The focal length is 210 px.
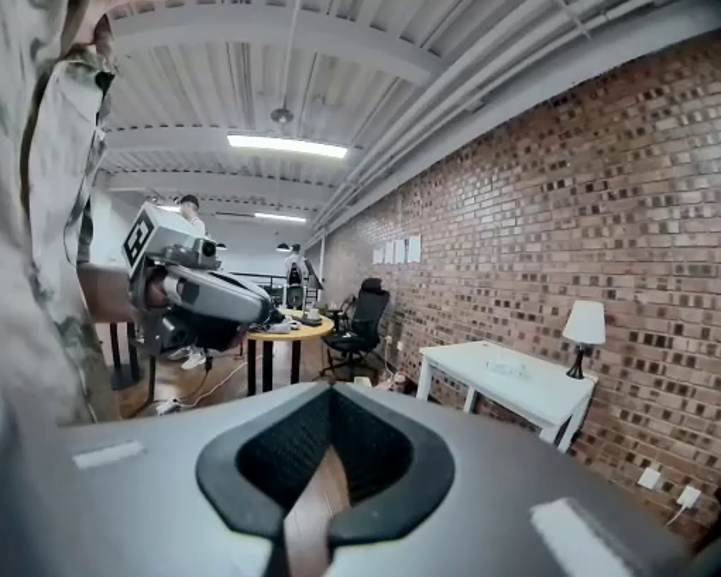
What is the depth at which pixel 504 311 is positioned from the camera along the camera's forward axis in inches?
51.69

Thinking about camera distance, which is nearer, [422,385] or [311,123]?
[422,385]

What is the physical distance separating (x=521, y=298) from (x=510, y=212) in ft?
1.869

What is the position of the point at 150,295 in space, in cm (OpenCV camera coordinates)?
(-20.9, 0.9, 15.4)

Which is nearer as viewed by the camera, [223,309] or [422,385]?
[223,309]

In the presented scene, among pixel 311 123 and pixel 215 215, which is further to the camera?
pixel 215 215

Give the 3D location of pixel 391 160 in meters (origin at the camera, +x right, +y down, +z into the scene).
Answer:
(0.389, -1.476, 2.240)

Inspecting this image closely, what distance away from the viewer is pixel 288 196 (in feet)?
12.504

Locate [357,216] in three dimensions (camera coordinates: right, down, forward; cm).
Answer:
(-3.6, -134.3, 385.1)

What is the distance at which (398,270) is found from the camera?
100.31 inches

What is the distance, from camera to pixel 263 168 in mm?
3191

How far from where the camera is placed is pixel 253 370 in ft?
5.500

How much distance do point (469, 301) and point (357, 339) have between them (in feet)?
3.790

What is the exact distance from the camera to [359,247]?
372.0cm

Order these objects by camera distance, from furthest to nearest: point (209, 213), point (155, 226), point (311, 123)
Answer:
point (209, 213) > point (311, 123) > point (155, 226)

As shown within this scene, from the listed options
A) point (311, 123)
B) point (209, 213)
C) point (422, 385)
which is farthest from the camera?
point (209, 213)

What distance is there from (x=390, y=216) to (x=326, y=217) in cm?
236.2

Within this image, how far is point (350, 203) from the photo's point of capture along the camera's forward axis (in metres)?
4.160

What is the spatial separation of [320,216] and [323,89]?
3.106m

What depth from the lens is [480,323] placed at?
1.486 meters

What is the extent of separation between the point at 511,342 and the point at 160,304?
163.7 cm

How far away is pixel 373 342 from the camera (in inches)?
89.72

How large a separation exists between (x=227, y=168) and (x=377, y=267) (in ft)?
10.507
